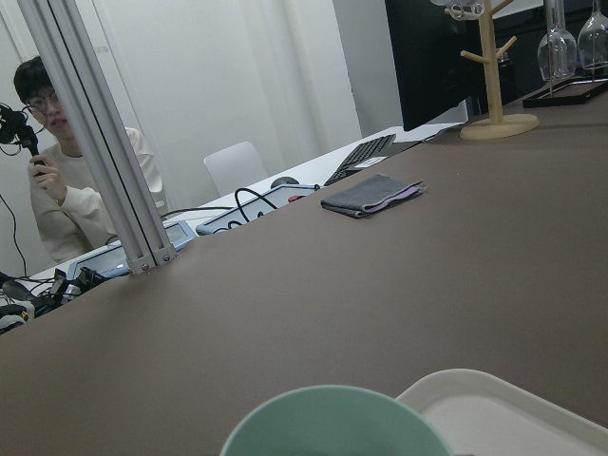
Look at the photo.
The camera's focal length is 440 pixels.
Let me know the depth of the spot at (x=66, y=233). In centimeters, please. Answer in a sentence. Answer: From the lens, the spot at (x=66, y=233) is about 151.0 cm away.
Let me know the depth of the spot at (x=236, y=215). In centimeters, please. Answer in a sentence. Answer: From the lens, the spot at (x=236, y=215) is about 109.7 cm away.
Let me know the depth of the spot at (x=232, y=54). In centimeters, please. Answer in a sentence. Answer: From the lens, the spot at (x=232, y=54) is about 266.0 cm away.
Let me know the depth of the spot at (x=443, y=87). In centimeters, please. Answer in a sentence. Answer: From the lens, the spot at (x=443, y=87) is about 106.2 cm away.
